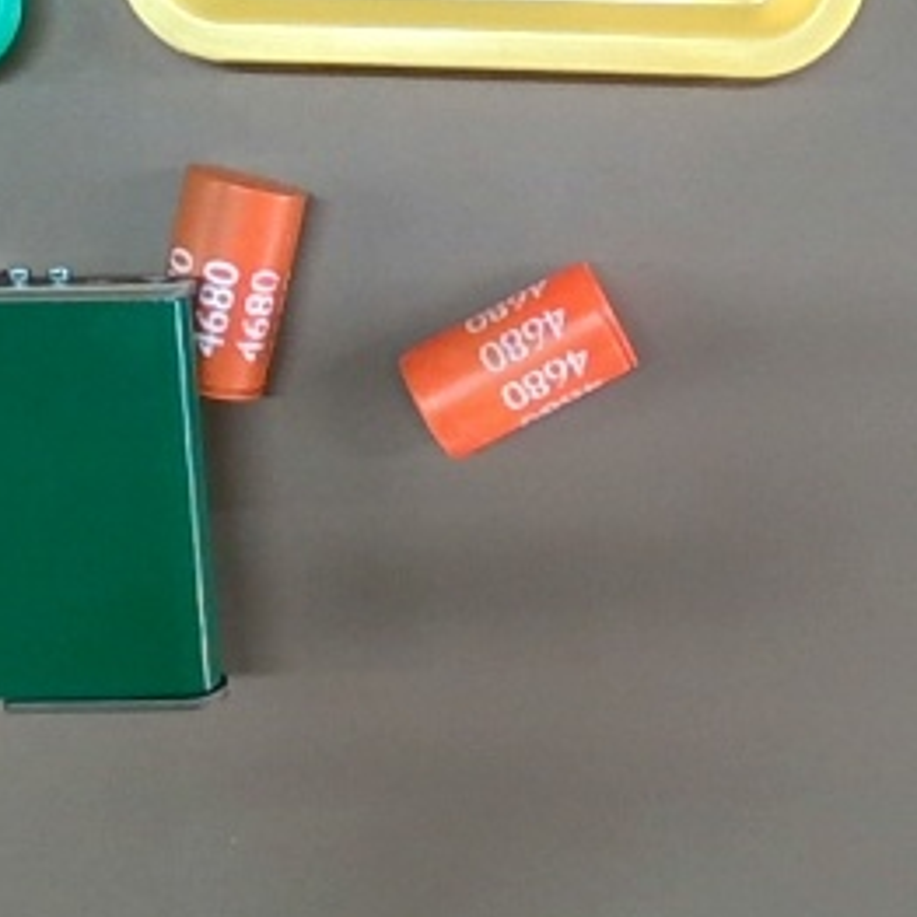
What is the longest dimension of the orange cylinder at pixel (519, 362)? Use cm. 8 cm
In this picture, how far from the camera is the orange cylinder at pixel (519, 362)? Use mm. 504 mm
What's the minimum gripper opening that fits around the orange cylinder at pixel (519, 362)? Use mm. 45 mm
